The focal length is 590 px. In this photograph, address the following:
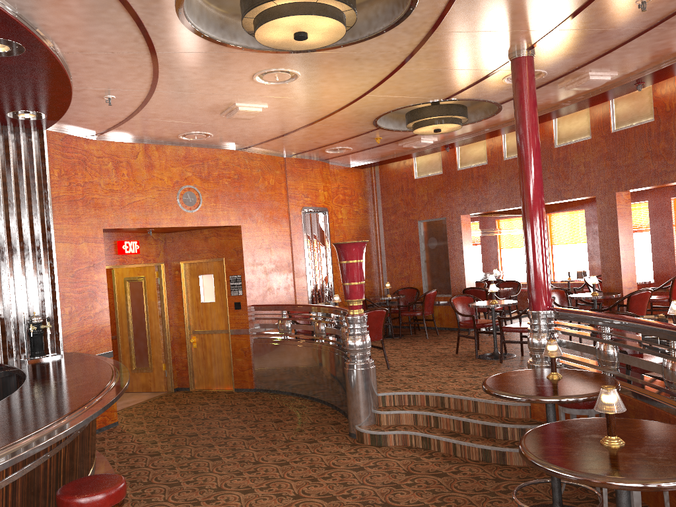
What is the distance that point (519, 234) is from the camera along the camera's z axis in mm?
11691

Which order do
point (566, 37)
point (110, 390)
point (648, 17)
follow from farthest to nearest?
point (566, 37) → point (648, 17) → point (110, 390)

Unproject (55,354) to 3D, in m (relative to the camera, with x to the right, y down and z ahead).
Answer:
(-3.03, 1.00, 6.27)

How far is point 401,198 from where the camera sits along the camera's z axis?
1127cm

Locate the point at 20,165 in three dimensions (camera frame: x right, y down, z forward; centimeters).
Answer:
(-343, -104, 633)

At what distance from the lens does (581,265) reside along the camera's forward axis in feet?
38.0

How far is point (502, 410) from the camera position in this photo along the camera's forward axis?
5483 millimetres

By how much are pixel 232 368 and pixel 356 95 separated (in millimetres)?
4491

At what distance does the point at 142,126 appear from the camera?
6.97m

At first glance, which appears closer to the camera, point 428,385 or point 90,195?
point 428,385

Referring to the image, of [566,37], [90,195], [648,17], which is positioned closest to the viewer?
[648,17]

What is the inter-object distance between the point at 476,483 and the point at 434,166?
23.1 ft

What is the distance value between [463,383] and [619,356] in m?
2.17

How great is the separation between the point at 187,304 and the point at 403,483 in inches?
208

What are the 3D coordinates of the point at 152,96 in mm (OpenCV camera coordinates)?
(-1841, -1639, 5819)

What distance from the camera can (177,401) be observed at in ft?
27.5

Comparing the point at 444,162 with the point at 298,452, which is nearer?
the point at 298,452

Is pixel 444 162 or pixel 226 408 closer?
pixel 226 408

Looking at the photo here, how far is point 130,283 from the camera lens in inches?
362

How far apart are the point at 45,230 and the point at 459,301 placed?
5373mm

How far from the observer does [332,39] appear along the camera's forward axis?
4.21 metres

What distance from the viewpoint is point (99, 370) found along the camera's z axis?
5.12 m

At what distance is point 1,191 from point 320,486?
4483mm
